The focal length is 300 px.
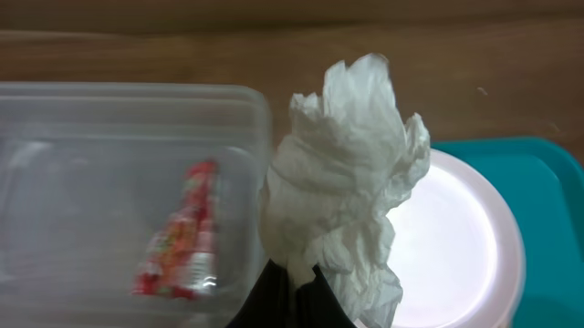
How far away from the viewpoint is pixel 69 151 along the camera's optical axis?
32.0 centimetres

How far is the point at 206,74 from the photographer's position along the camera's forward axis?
342 millimetres

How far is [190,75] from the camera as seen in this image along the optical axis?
1.123ft

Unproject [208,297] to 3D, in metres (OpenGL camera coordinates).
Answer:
(-0.080, -0.125, -0.278)

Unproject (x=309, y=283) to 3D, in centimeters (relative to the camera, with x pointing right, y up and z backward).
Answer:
(0.4, -2.9, -7.2)

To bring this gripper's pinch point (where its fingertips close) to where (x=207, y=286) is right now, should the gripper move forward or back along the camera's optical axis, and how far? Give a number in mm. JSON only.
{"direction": "forward", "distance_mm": 181}

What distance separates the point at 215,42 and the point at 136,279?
10.70 inches

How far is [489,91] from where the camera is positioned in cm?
32.5

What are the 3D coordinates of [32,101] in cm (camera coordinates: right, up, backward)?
(-26.5, 6.5, -29.7)

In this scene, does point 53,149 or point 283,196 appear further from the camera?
point 53,149

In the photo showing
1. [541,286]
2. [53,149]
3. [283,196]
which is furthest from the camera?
[53,149]

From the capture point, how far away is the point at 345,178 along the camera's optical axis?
0.103m

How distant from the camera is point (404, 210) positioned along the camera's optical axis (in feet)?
0.965

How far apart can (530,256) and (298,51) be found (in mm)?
318

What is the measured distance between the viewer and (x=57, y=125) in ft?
1.050

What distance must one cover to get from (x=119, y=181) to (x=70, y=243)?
0.248ft

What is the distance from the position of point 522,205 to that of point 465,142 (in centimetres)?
8.2

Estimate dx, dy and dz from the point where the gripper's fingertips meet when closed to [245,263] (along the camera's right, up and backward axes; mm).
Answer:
(-46, -61, -189)

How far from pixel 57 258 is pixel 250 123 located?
9.30 inches

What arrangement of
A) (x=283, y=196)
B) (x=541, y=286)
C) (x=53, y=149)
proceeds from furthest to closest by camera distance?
(x=53, y=149)
(x=541, y=286)
(x=283, y=196)

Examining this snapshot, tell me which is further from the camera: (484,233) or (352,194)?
(484,233)

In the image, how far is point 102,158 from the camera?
1.042 ft

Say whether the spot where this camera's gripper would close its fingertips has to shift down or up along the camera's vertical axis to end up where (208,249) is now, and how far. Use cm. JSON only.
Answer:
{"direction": "down", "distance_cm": 4.0}

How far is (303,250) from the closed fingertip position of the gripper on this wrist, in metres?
0.008

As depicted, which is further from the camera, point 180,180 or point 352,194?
point 180,180

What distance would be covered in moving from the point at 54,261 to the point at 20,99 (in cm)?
16.7

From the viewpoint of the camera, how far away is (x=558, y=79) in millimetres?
326
